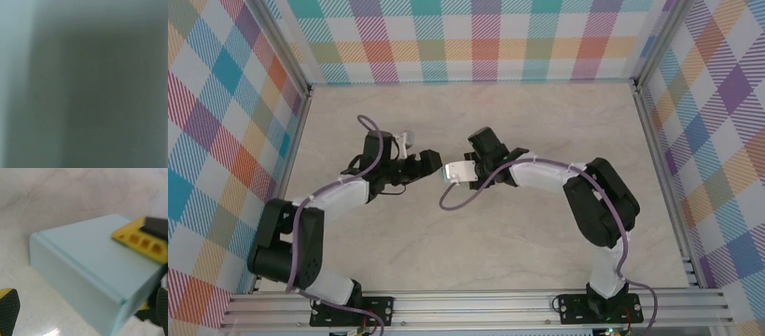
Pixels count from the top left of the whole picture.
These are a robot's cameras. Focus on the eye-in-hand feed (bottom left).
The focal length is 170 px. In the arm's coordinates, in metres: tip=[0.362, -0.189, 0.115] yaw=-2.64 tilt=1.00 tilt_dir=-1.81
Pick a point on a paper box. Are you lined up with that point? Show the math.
Paper box: pixel (89, 259)
Where the gripper would land if lowered straight down: (11, 286)
Gap right in the picture: about 0.032 m
Gap up in the picture: about 0.025 m
Picture right, in the arm's axes = (cos(yaw), sin(yaw)) = (cos(-2.64), sin(-2.64)) = (-0.877, -0.481)
Picture up, in the arm's axes = (-sin(yaw), cos(yaw)) = (0.481, -0.877)
Move = gap right * picture right + gap up * picture up = 0.032 * (-0.877, -0.481) + 0.025 * (0.481, -0.877) = (-0.016, -0.037) m
Goal = tip + move = (0.362, -0.189) + (-0.016, -0.037) = (0.346, -0.226) m
Distance to move = sqrt((-0.016)^2 + (-0.037)^2) = 0.040 m
Lined up (within 0.02 m)? 0.040 >= 0.02, so no
